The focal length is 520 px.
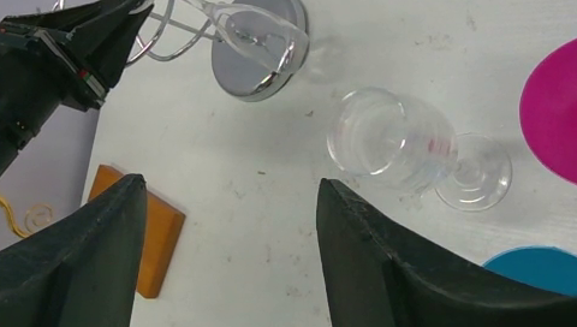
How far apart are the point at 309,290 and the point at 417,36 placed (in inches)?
11.06

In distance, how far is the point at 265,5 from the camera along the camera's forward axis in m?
0.640

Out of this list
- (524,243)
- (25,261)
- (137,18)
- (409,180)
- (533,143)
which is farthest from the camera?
(524,243)

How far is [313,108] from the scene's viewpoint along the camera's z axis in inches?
23.28

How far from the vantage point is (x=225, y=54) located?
0.668m

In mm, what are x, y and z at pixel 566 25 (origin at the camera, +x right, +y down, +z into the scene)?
(229, -115, 443)

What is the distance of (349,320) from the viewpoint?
0.111m

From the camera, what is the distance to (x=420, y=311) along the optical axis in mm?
70

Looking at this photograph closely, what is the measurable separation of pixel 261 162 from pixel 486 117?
0.260 meters

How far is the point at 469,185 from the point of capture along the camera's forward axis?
474mm

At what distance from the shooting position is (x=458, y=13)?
1.649 ft

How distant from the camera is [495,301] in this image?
0.215 feet

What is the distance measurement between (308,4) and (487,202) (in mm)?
309

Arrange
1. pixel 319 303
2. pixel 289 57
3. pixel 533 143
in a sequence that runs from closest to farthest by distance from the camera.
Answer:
1. pixel 533 143
2. pixel 319 303
3. pixel 289 57

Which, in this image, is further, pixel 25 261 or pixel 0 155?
pixel 0 155

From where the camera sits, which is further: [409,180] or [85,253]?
[409,180]

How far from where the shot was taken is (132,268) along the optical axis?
0.129 metres

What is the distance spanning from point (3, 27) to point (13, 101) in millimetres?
69

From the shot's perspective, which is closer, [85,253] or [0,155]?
[85,253]

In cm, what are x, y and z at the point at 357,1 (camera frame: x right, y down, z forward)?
(7.6, -18.0, 57.6)

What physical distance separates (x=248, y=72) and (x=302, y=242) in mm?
216

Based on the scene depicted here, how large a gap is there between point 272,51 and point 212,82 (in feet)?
0.410

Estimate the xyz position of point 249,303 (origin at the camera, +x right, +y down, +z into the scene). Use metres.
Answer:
(-0.046, 0.158, 0.605)
